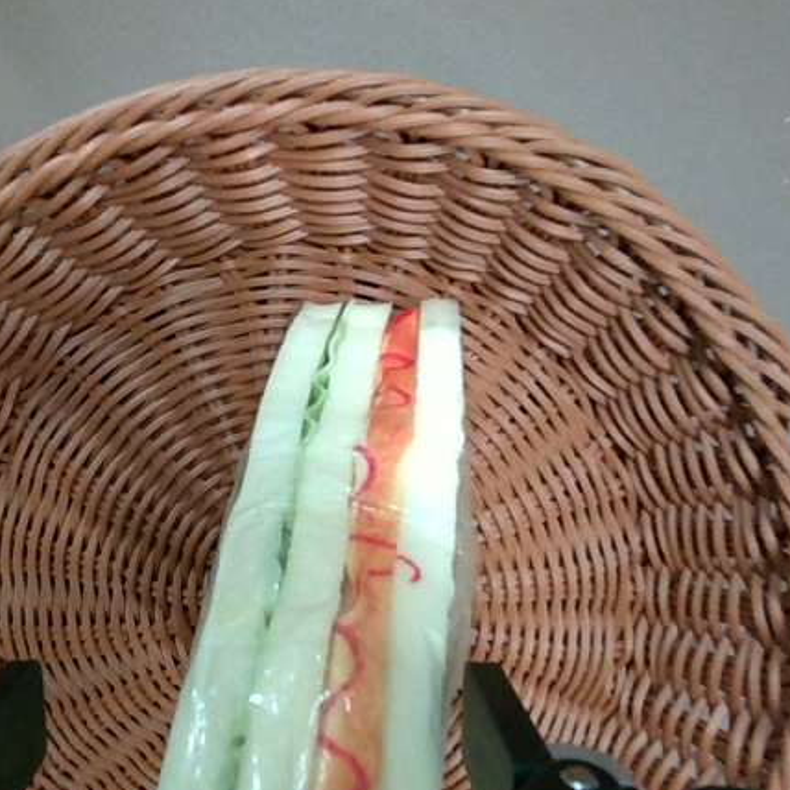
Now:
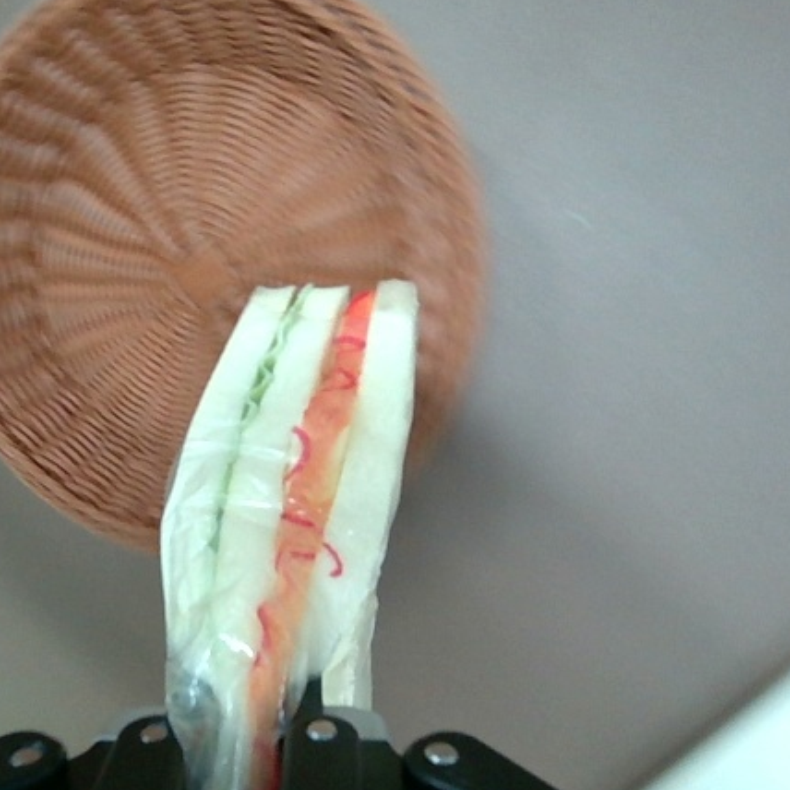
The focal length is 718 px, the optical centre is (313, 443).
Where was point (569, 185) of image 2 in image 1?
out of view
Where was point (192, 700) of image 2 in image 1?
on the gripper
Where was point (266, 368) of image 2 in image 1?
moved
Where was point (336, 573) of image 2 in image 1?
moved
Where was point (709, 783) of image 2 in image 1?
out of view
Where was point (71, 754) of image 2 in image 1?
on the gripper
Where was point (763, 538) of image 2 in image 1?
out of view
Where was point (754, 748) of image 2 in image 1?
out of view
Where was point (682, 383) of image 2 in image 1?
out of view
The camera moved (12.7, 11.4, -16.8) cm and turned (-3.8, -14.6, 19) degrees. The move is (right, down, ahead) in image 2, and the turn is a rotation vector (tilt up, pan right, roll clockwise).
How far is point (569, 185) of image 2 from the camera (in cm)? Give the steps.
In image 1: out of view, so can't triangulate
Depth by eye: about 35.4 cm
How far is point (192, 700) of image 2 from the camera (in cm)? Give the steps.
In image 1: it moves with the camera, so can't triangulate
Depth by eye: about 12.9 cm
